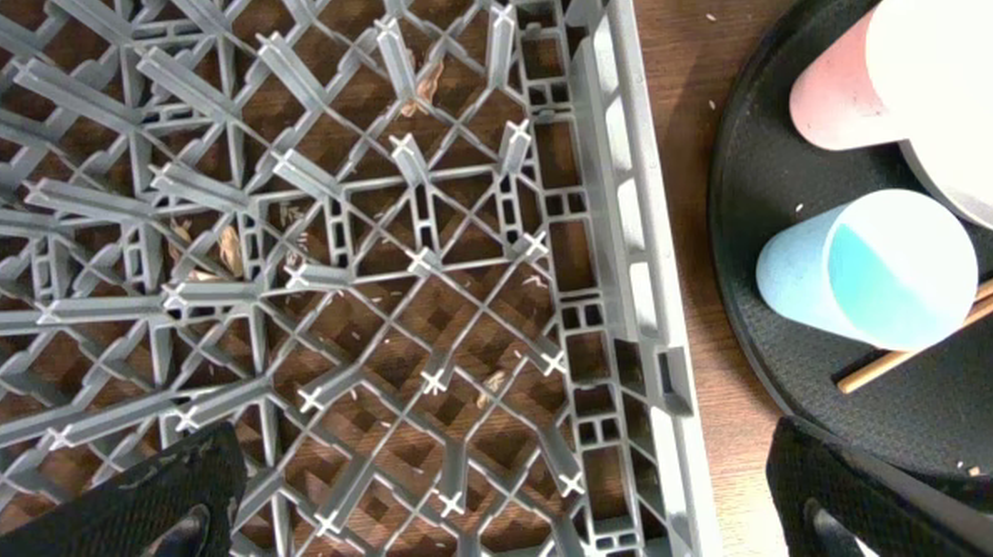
[request] Is a rightward sweep from the image centre the one that risks meeting the cup?
A: yes B: no
[reply] A
[request] Swinging the camera right or left would put the cup farther from the centre of view. Which is it?
A: left B: right
[reply] A
